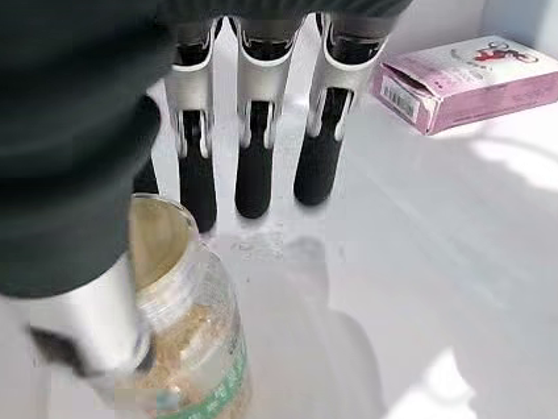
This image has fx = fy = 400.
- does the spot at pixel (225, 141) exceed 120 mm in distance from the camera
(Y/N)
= Y
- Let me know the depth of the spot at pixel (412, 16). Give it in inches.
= 13.0
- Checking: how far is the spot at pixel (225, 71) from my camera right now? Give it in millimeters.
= 301
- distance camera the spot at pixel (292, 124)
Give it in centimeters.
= 30.1
